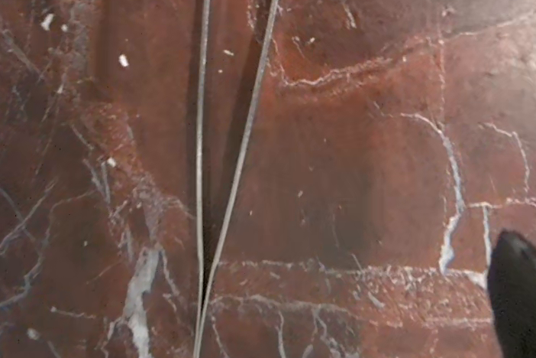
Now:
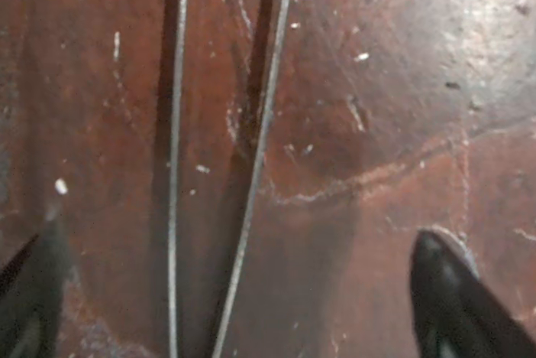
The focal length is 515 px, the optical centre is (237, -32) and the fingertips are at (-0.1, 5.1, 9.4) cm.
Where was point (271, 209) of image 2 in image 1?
[281, 90]
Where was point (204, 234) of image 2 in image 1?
[228, 107]
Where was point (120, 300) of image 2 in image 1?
[163, 158]
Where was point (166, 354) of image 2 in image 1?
[194, 208]
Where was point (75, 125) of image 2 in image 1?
[135, 12]
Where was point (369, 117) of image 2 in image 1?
[360, 16]
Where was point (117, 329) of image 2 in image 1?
[160, 182]
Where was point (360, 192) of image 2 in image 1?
[353, 80]
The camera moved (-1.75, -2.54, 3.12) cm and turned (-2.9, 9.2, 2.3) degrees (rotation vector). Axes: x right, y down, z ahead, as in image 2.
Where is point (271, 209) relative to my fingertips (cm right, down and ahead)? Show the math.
Same point in image 1: (281, 90)
Lens distortion: small
Corrected for the turn = (281, 90) rotated by (2.9, -9.2, -2.3) degrees = (202, 62)
Shift in y = 62 - 209 = -147 px
Pixels from centre = 62 - (-32) = 94 px
Depth = (focal length * move down - pixels from centre * move ahead) / shift = (515 * (-2.54) - 94 * 3.12) / (-147) = (-1308.1 - 293.28) / (-147) = -1601.38 / (-147) = 10.9 cm
Right of the camera ~ 0.7 cm
Down from the camera ~ 4.8 cm
Offset = (right, down, depth) - fingertips = (0.7, 4.8, 10.9) - (-0.1, 5.1, 9.4) = (0.8, -0.3, 1.5) cm
Between the fingers? maybe
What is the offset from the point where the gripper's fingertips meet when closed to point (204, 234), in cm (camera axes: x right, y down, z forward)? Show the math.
Same point in image 1: (228, 107)
Lens distortion: small
Corrected for the turn = (228, 107) rotated by (2.9, -9.2, -2.3) degrees = (150, 83)
Shift in y = 83 - 234 = -151 px
Pixels from centre = 83 - (-32) = 115 px
Depth = (focal length * move down - pixels from centre * move ahead) / shift = (515 * (-2.54) - 115 * 3.12) / (-151) = (-1308.1 - 358.8) / (-151) = -1666.9 / (-151) = 11.0 cm
Right of the camera ~ -0.7 cm
Down from the camera ~ 5.4 cm
Offset = (right, down, depth) - fingertips = (-0.7, 5.4, 11.0) - (-0.1, 5.1, 9.4) = (-0.6, 0.3, 1.6) cm
Between the fingers? maybe
